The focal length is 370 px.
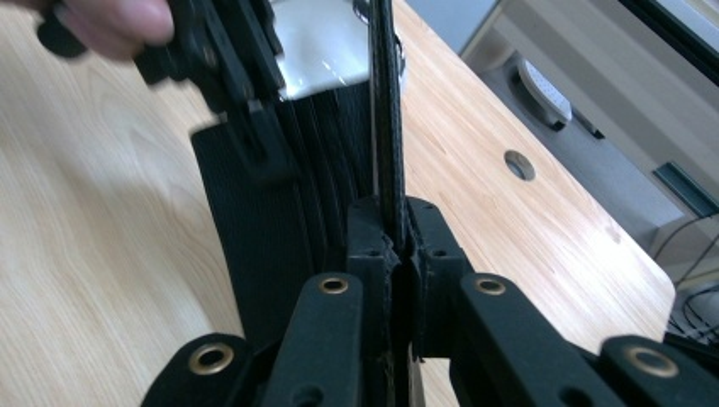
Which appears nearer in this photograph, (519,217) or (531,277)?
(531,277)

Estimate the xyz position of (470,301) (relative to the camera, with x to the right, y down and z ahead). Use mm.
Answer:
(21, 18, 69)

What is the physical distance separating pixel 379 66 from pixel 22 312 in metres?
0.237

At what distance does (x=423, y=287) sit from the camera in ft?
0.266

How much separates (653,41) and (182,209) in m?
1.362

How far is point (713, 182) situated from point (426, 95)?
1172 millimetres

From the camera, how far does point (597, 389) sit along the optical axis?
49mm

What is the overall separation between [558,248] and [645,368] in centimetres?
40.9

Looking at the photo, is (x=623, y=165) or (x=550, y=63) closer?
(x=550, y=63)

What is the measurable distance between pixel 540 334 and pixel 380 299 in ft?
0.107

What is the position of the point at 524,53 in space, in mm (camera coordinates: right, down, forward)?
(601, -544, 1317)

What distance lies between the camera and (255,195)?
0.180m

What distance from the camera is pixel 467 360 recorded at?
0.243ft

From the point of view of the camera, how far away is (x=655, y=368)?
54 millimetres

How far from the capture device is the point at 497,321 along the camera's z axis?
63 millimetres

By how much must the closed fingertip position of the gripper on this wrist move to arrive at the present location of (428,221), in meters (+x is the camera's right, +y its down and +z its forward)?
(0.010, -0.004, -0.013)

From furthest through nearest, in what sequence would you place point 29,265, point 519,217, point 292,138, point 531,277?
point 519,217
point 531,277
point 29,265
point 292,138

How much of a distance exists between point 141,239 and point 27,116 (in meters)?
0.124

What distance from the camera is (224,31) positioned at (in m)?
0.180

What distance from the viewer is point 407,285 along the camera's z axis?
3.53 inches

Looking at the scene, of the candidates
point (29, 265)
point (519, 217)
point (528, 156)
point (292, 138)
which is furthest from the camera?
point (528, 156)

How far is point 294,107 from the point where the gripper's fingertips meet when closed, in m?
0.092

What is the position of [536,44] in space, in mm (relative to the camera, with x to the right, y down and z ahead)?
(625, -558, 1278)

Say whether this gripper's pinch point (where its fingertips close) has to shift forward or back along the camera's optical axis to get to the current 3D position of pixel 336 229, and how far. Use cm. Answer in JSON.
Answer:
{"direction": "forward", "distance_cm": 7.0}

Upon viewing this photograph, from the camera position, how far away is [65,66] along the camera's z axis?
290 mm

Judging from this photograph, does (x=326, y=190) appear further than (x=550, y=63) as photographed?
No

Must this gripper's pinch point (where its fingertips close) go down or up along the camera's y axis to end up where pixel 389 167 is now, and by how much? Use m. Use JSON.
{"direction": "up", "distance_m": 0.018}
